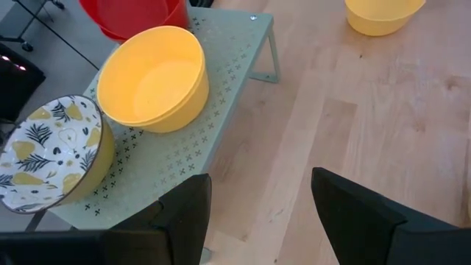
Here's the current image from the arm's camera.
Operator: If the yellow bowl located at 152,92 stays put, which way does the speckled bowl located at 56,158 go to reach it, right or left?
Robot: Right
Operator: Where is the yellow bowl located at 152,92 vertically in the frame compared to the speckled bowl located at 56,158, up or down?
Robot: Up
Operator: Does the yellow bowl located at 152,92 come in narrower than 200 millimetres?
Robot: Yes
